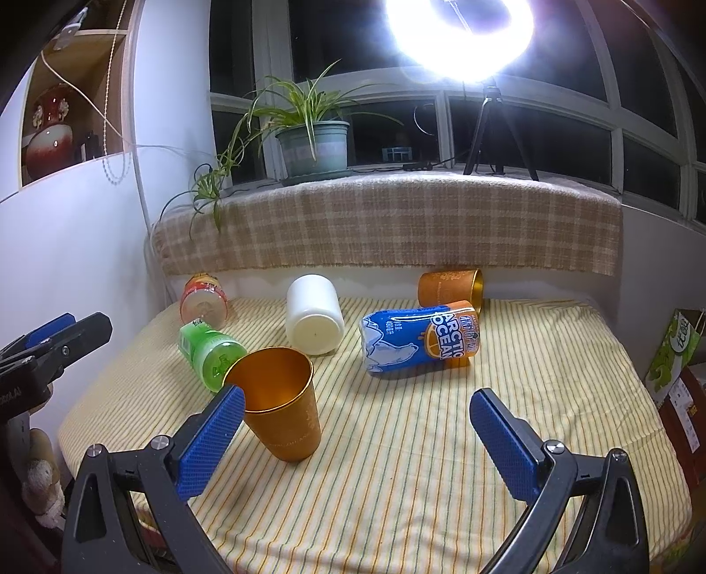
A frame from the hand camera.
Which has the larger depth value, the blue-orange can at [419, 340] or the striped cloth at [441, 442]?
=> blue-orange can
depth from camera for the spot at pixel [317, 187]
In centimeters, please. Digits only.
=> 37.8
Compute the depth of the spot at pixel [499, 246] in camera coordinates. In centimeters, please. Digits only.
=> 35.2
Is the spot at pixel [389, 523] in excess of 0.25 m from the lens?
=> no
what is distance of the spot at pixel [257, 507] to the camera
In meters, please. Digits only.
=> 0.171
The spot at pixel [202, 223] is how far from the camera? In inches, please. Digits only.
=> 17.8
